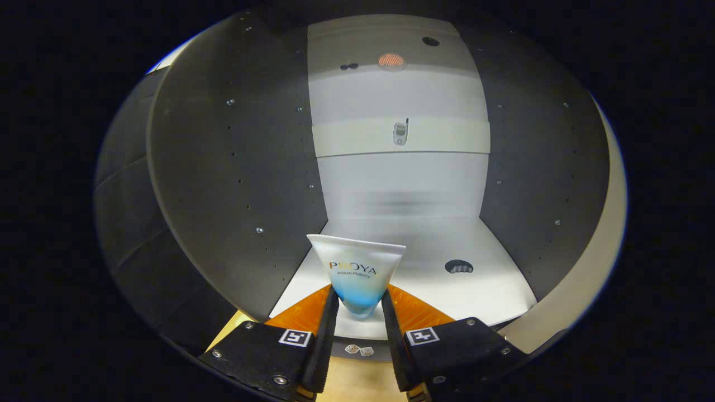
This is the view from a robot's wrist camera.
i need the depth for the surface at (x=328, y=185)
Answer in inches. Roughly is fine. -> 15 in from the camera.
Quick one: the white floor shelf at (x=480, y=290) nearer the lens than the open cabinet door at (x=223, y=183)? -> No.
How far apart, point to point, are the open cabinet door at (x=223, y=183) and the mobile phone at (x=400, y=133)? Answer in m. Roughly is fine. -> Straight line: 0.30 m.
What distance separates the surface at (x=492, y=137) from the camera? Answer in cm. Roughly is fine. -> The depth is 26 cm.
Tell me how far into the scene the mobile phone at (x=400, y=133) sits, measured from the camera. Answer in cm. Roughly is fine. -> Around 31 cm.
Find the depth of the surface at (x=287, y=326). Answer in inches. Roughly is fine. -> Approximately 3 in.
